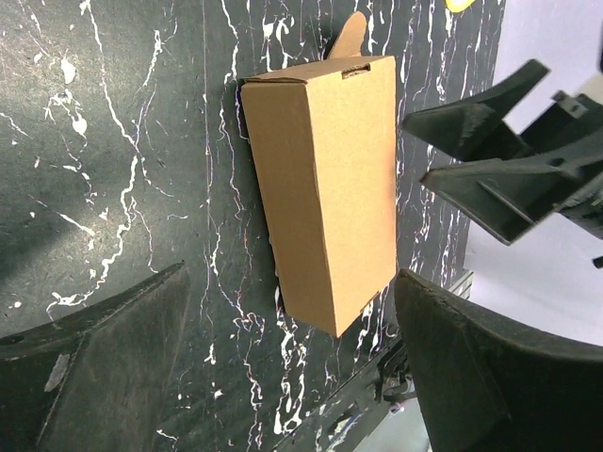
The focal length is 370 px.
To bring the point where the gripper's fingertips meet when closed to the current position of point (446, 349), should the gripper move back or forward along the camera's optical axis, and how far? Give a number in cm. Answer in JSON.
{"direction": "back", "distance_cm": 5.2}

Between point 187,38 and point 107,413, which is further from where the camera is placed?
point 187,38

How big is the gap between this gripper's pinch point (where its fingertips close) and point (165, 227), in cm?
9.0

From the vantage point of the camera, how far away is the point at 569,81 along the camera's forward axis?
595mm

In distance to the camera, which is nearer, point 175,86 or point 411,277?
point 411,277

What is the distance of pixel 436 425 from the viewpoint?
0.104 meters

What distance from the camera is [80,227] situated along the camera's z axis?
0.170m

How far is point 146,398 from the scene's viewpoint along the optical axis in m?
0.107

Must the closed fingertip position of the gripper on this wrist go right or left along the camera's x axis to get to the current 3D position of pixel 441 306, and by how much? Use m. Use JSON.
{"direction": "right", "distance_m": 0.042}

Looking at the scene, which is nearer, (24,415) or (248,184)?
(24,415)

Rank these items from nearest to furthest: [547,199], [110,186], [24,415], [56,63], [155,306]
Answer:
[24,415], [155,306], [56,63], [110,186], [547,199]

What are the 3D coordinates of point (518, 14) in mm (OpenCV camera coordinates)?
(381, -364, 621)

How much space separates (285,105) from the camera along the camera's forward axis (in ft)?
0.666

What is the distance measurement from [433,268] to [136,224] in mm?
501

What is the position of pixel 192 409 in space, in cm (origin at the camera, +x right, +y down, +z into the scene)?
(-6.9, 12.2, 24.7)

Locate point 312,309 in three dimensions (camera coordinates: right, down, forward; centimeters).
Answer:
(1.3, 6.0, 27.3)

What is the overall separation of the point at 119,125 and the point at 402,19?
0.986 feet

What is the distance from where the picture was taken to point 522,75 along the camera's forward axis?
297mm

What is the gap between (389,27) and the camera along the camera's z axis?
1.107ft

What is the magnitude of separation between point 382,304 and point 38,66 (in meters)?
0.409

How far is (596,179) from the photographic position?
25.4 centimetres

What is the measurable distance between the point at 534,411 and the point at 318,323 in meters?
0.220

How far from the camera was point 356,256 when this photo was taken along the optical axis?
0.876ft

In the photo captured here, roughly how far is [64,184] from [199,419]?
18.1 centimetres

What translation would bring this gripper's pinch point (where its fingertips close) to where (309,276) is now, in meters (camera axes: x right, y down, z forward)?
(0.012, 0.014, 0.108)

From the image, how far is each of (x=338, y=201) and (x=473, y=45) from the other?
43.5cm

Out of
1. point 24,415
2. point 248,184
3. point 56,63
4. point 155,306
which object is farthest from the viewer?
point 248,184
